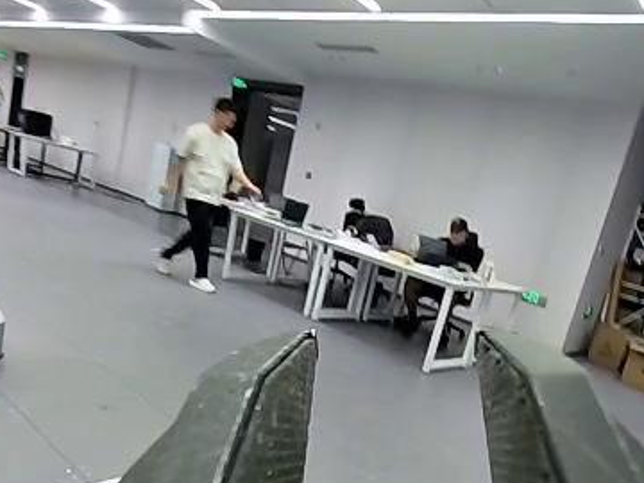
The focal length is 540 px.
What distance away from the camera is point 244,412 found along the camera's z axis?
0.228ft

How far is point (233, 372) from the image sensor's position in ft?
0.257

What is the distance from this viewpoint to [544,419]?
0.062 m

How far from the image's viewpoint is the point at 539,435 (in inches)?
2.38

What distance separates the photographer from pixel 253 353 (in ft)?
0.275

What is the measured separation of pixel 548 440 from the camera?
0.193 ft
